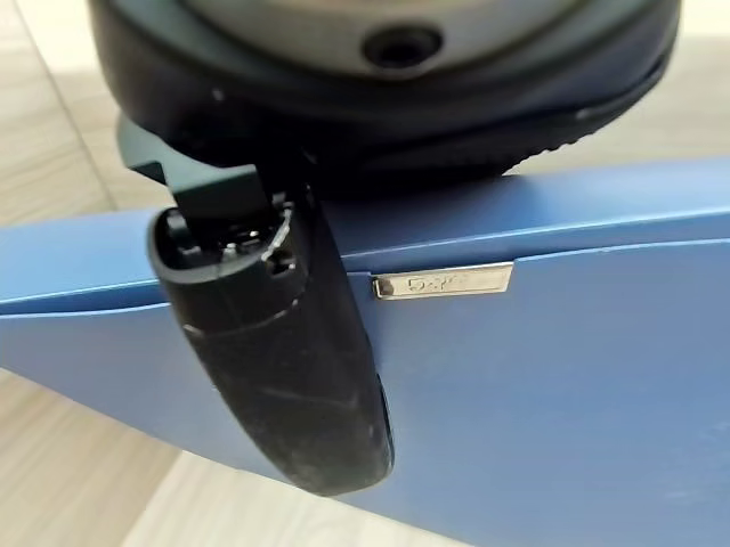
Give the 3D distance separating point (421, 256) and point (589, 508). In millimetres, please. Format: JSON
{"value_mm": 157}
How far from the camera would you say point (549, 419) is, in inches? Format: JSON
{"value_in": 4.5}
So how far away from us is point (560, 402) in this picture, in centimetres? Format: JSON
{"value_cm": 10.9}
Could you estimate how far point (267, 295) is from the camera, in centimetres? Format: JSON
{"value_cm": 6.0}
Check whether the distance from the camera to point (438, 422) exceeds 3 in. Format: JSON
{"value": true}
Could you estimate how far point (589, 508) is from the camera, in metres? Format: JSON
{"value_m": 0.154}
